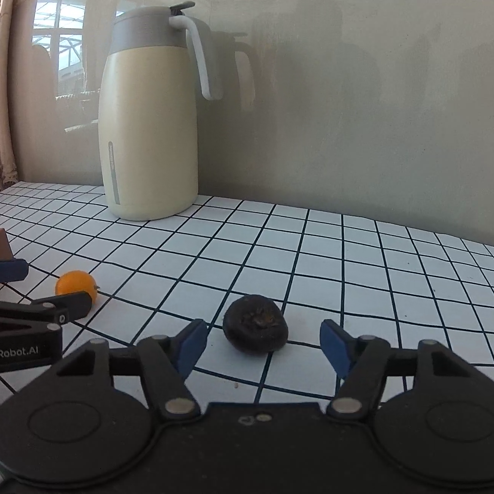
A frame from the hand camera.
**If the camera were focused on the cream thermos jug, would switching to the dark round fruit at (255, 326) mean focusing farther away?**
no

**If every pixel's x is replaced by the image width minus x, which side of the dark round fruit at (255, 326) does the cream thermos jug land on, left or right?**
right

**If the cream thermos jug were pushed straight toward the dark round fruit at (255, 326), which way would it move from the camera's view, left or right?**
right

**Suppose a cable pulls the cream thermos jug and the dark round fruit at (255, 326) toward the lens at the same speed. Does the cream thermos jug arrive first?**
no

**Starting a slow downward pan at the top of the picture, which would a viewer see before the other: the dark round fruit at (255, 326) or the cream thermos jug?**
the cream thermos jug

